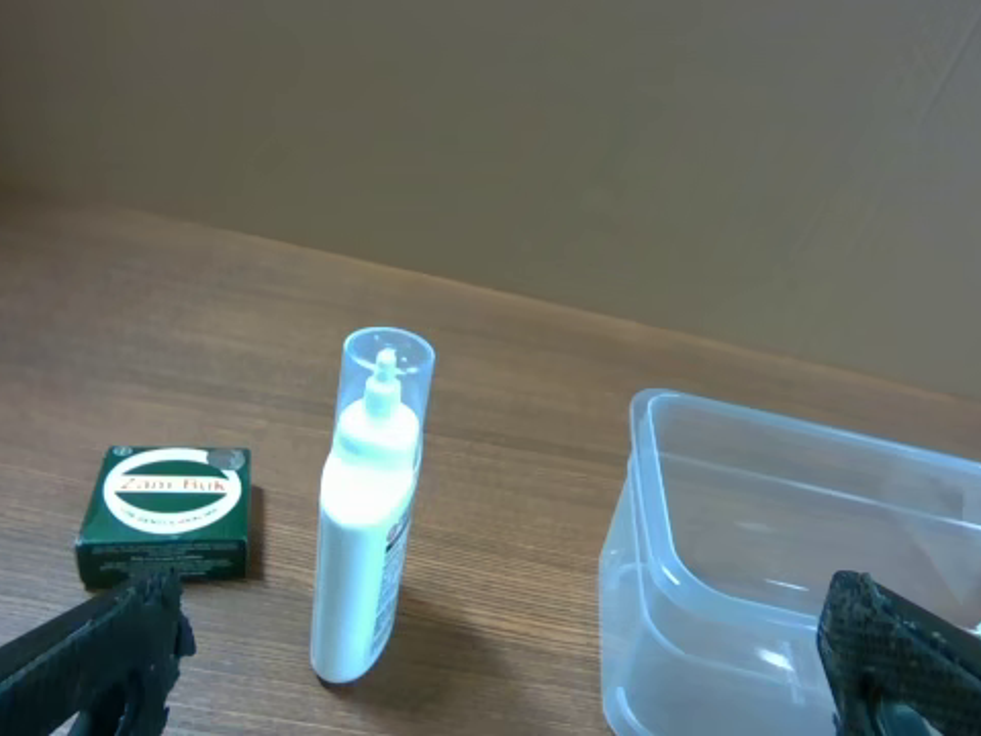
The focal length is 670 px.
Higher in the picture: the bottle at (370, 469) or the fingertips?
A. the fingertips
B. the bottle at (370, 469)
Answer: B
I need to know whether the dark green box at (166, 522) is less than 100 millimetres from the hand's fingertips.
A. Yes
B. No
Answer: B
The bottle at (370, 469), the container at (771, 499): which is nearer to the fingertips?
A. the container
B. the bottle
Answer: B
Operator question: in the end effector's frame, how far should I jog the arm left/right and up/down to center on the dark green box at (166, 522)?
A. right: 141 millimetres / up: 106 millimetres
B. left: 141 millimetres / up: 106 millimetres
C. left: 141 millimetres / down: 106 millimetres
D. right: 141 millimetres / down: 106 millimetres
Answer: C
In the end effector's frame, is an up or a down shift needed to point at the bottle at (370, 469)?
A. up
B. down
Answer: B
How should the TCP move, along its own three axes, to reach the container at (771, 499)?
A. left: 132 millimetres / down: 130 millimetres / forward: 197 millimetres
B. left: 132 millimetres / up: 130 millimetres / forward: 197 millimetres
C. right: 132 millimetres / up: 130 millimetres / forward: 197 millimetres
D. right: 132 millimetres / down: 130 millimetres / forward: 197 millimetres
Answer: D
